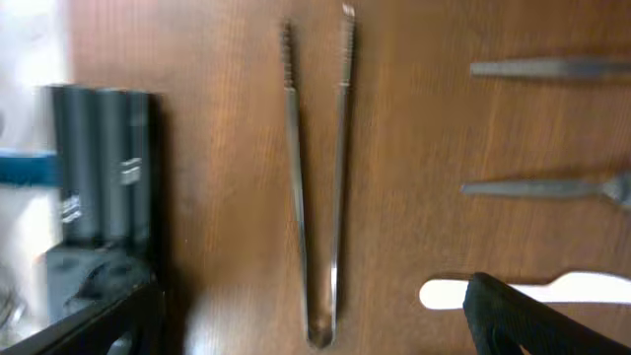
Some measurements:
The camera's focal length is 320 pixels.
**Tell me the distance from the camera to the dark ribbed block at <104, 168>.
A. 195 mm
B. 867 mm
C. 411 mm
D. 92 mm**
A. 195 mm

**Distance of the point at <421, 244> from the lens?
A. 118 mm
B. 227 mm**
B. 227 mm

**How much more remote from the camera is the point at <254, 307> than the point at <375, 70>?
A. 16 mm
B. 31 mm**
B. 31 mm

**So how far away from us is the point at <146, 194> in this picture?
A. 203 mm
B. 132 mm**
A. 203 mm

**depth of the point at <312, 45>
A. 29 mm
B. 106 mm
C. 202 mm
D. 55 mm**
C. 202 mm

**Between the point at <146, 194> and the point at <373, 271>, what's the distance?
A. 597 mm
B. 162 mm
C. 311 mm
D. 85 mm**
B. 162 mm

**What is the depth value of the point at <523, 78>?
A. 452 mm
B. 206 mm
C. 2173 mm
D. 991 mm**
B. 206 mm

